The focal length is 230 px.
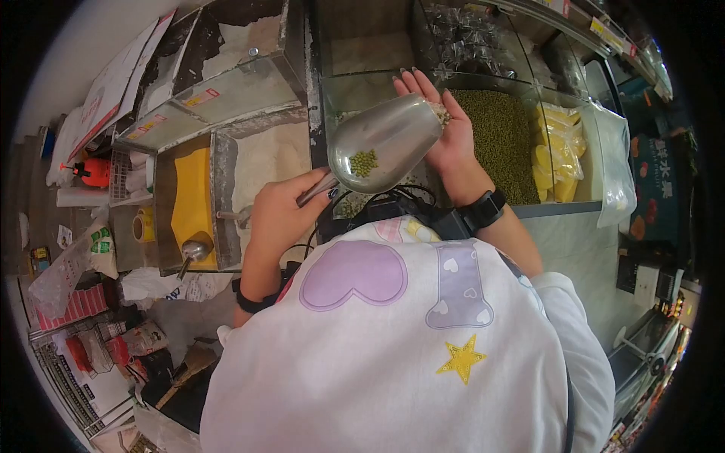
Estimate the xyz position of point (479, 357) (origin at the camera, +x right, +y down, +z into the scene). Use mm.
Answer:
(86, 88, 123)

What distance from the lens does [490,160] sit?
0.52 metres

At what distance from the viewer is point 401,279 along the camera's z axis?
0.17m

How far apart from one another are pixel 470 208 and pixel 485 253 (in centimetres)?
11.3

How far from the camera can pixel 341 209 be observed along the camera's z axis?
25.98 inches

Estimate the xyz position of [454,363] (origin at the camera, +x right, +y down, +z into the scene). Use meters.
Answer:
(0.067, 0.089, 0.123)

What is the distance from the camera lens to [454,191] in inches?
10.68

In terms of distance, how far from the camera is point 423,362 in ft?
0.41

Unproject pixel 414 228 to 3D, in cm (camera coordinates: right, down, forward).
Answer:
(7.2, 0.0, 27.0)

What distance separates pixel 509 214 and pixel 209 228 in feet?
2.50

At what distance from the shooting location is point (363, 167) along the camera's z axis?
11.76 inches

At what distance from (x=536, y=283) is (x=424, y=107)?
251 millimetres

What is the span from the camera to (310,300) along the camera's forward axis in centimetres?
16.3

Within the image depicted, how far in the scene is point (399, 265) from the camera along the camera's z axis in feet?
0.56

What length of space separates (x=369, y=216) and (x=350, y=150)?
97mm

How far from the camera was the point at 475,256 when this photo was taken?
165 millimetres

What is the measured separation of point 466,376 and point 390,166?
0.838ft

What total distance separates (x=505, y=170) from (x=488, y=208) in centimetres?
39.9
